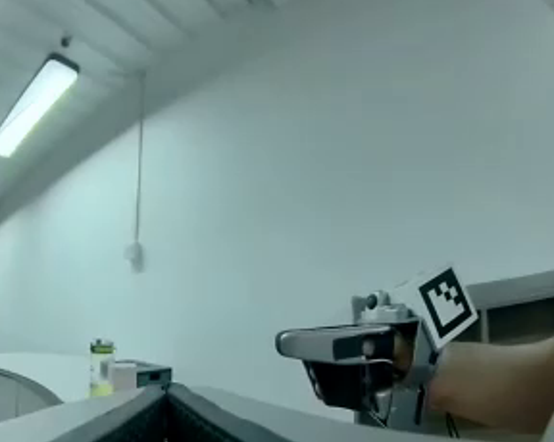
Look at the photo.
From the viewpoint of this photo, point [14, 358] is 0.88 m away.
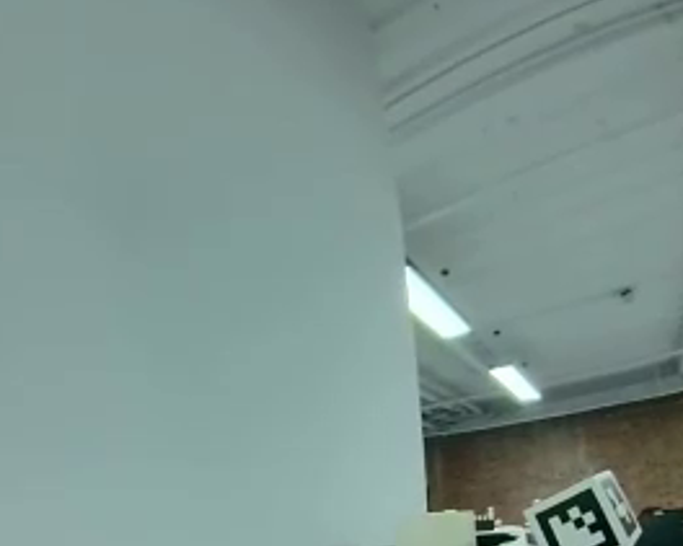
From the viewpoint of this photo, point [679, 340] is 3.30 m away.
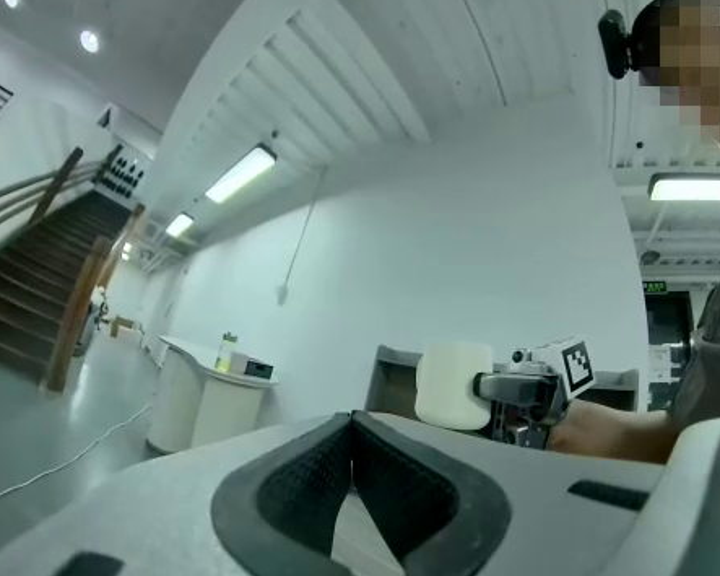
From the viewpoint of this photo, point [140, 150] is 5.04 m away.
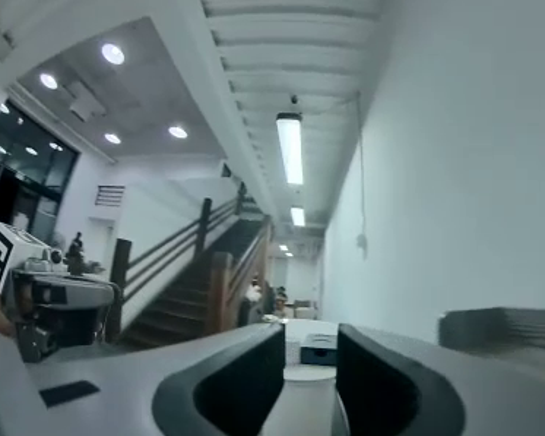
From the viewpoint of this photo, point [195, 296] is 3.32 m away.
